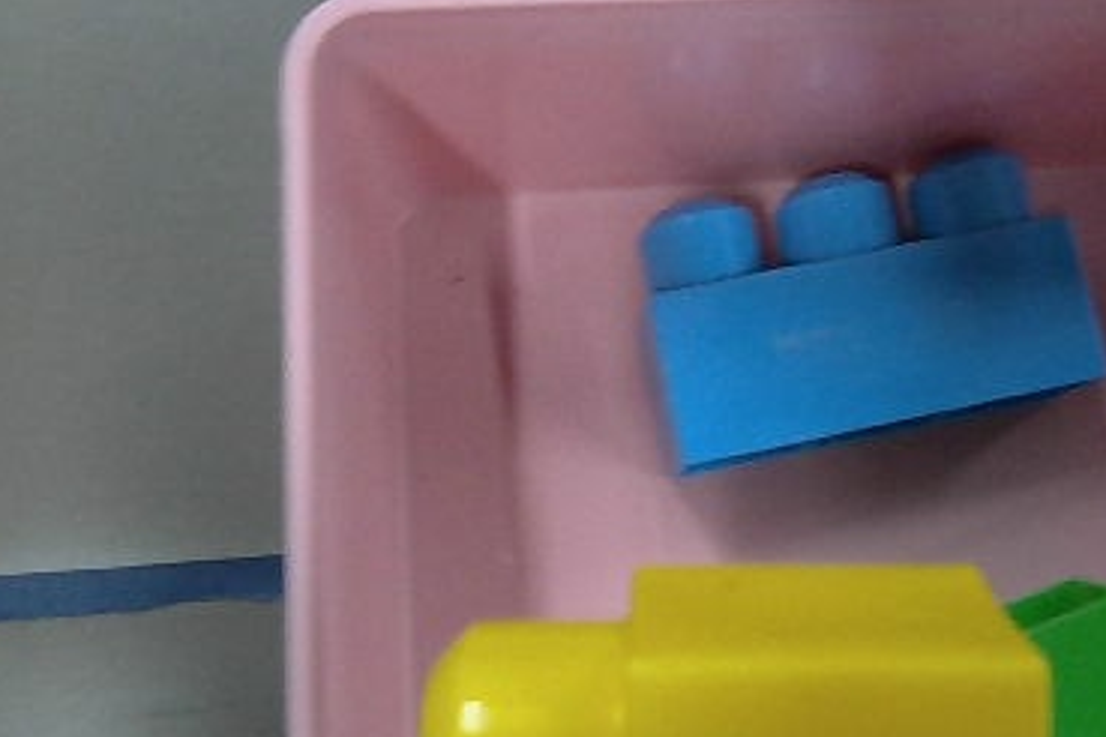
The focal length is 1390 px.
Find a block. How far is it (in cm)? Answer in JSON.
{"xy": [879, 328], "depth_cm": 30.0}
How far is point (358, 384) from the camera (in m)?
0.264
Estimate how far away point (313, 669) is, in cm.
21.9
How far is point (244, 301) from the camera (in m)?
0.326
